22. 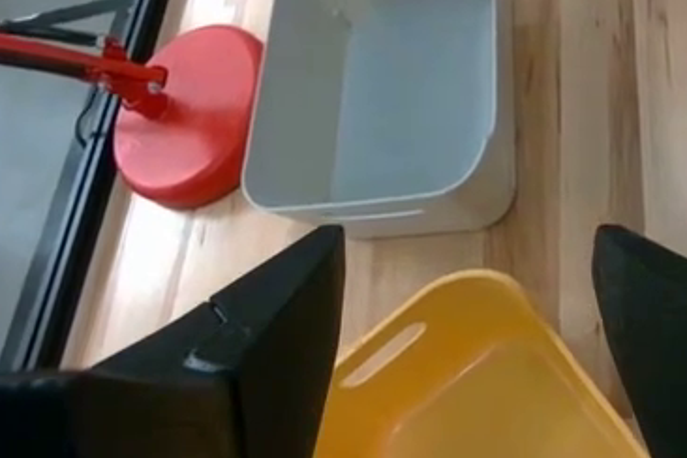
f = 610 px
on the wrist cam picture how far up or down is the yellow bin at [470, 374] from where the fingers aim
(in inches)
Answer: Just 6.4 in down.
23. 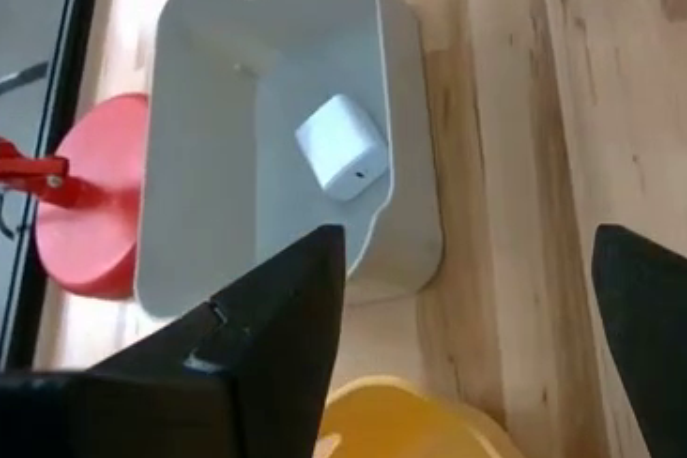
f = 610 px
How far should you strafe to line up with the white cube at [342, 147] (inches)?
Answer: Roughly 2.2 in to the left.
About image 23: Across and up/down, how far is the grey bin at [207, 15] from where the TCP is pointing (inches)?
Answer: About 5.7 in to the left and 0.3 in up.
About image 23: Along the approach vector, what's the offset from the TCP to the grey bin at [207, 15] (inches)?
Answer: About 11.1 in, forward only.
